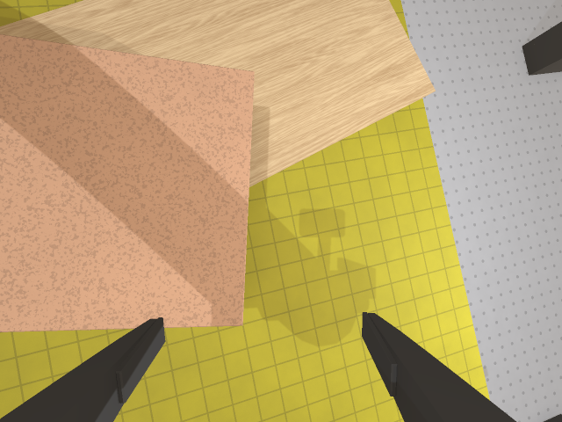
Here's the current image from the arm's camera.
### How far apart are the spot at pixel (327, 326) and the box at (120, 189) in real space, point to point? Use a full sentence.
The spot at pixel (327, 326) and the box at (120, 189) are 28.0 centimeters apart.

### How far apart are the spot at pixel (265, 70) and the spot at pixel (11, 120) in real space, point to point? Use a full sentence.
The spot at pixel (265, 70) and the spot at pixel (11, 120) are 26.2 centimeters apart.

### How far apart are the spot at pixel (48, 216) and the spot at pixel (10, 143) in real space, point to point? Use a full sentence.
The spot at pixel (48, 216) and the spot at pixel (10, 143) are 6.4 centimeters apart.

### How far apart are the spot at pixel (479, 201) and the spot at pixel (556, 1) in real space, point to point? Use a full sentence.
The spot at pixel (479, 201) and the spot at pixel (556, 1) are 114.7 centimeters apart.

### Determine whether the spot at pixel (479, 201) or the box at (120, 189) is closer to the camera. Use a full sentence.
Comparing how far the spot at pixel (479, 201) and the box at (120, 189) are from the camera, the nearer is the box at (120, 189).

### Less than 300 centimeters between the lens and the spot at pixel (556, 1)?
Yes.

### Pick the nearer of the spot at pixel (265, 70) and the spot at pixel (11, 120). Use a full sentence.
From the camera's viewpoint, the closer of the spot at pixel (265, 70) and the spot at pixel (11, 120) is the spot at pixel (11, 120).

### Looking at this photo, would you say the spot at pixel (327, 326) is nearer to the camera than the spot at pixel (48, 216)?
No.

